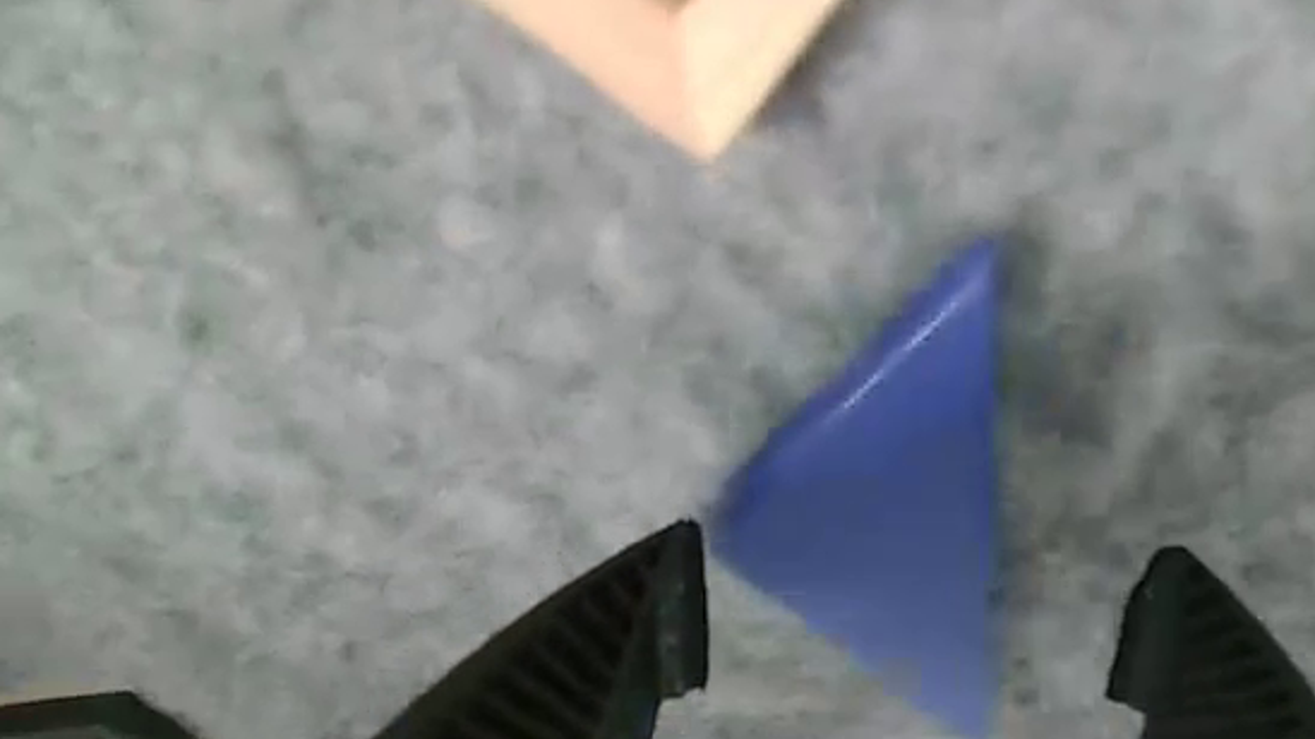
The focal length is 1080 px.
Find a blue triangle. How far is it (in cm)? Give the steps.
Location: (901, 500)
Endpoints: (723, 487), (997, 489)
Apparent size = sqrt((997 - 723)**2 + (489 - 487)**2) = 274 px
True size ~ 3.3 cm
Depth = focal length * true size / apparent size = 1080 * 3.3 / 274 = 13.0 cm
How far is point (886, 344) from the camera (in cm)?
11.6
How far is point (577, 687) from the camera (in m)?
0.100
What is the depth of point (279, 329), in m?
0.128
